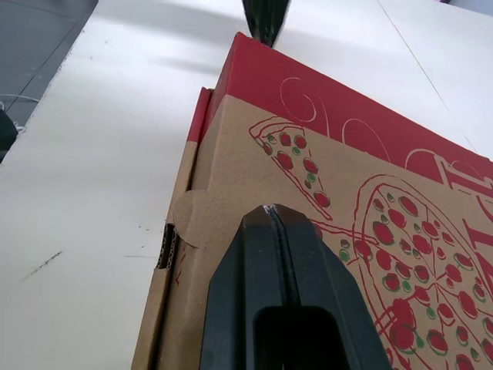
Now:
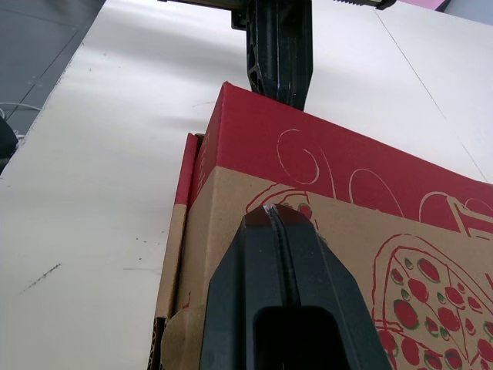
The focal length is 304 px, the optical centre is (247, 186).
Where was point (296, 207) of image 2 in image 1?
[293, 137]
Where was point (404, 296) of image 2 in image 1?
[383, 220]
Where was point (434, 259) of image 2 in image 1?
[415, 199]
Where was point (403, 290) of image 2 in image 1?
[382, 215]
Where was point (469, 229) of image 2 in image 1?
[452, 183]
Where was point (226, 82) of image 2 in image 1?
[239, 33]
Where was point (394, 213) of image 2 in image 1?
[382, 158]
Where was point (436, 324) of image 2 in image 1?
[410, 245]
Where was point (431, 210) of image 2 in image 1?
[418, 162]
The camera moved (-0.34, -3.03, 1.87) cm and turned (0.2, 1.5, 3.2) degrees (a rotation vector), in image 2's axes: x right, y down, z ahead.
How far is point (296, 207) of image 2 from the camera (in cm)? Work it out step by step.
Same point in image 1: (293, 137)
Lens distortion: small
Corrected for the turn = (293, 137) rotated by (-0.2, -1.5, -3.2) degrees = (282, 136)
Disparity in y = 136 − 207 = -71 px
Pixels from centre = 136 − 186 = -50 px
Depth = (focal length × move down − pixels from centre × move ahead) / disparity = (304 × (-3.03) − (-50) × 1.87) / (-71) = (-921.12 − (-93.5)) / (-71) = -827.62 / (-71) = 11.7 cm
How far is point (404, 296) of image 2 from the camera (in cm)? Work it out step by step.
Same point in image 1: (383, 220)
Lens distortion: small
Corrected for the turn = (383, 220) rotated by (-0.2, -1.5, -3.2) degrees = (375, 213)
Disparity in y = 213 − 296 = -83 px
Pixels from centre = 213 − 186 = 27 px
Depth = (focal length × move down − pixels from centre × move ahead) / disparity = (304 × (-3.03) − 27 × 1.87) / (-83) = (-921.12 − 50.49) / (-83) = -971.61 / (-83) = 11.7 cm
